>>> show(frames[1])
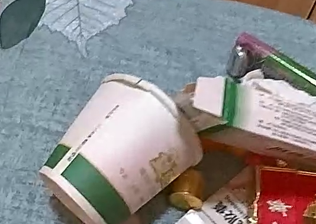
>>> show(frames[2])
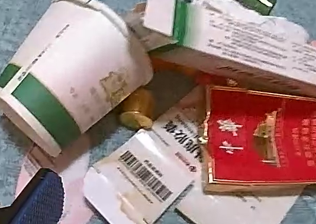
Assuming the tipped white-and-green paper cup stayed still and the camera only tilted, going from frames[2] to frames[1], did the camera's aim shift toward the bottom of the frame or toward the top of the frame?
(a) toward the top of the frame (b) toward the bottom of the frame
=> a
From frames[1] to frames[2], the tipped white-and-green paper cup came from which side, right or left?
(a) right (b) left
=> a
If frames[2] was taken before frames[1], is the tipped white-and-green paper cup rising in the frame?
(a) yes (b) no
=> b
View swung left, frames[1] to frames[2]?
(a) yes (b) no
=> b
